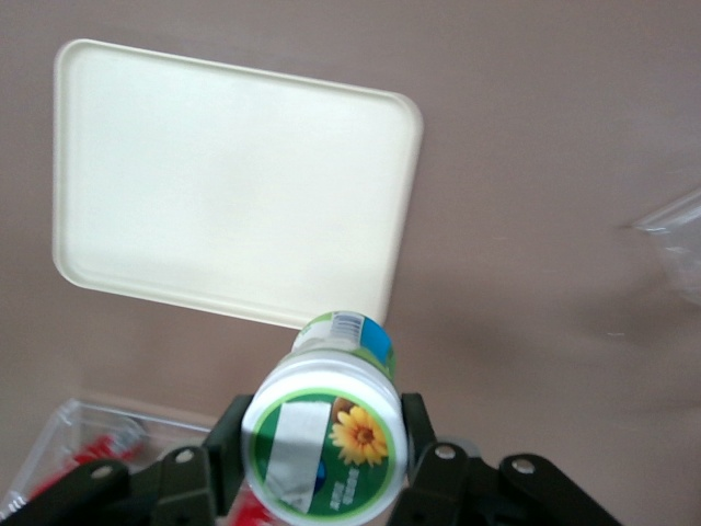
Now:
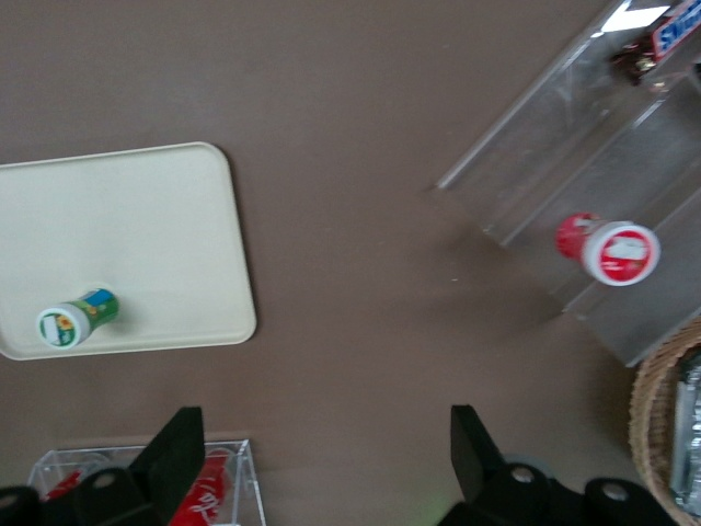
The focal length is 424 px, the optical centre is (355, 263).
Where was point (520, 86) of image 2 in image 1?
out of view
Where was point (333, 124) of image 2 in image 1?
[552, 123]
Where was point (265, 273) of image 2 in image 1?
[409, 267]
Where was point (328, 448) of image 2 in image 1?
hidden
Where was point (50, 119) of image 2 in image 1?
[223, 15]
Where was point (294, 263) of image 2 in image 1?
[446, 265]
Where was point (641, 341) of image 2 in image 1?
out of view
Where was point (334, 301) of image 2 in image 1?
[475, 321]
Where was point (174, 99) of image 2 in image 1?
[381, 37]
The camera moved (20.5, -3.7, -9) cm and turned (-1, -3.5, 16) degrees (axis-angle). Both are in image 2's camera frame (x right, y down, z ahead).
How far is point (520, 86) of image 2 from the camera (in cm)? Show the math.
In image 1: out of view, so can't triangulate
Depth by eye ~ 48.1 cm
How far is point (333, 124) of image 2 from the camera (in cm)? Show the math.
In image 1: (552, 123)
Lens distortion: small
With the camera's turn undone = (552, 123) rotated by (1, 3.5, -16) degrees = (536, 56)
Disparity in x = 536 - 333 = 203 px
Pixels from centre = 536 - 355 = 181 px
Depth = (focal length * move right - pixels from centre * move ahead) / disparity = (424 * 20.5 - 181 * (-9)) / 203 = (8692 - (-1629)) / 203 = 10321 / 203 = 50.8 cm
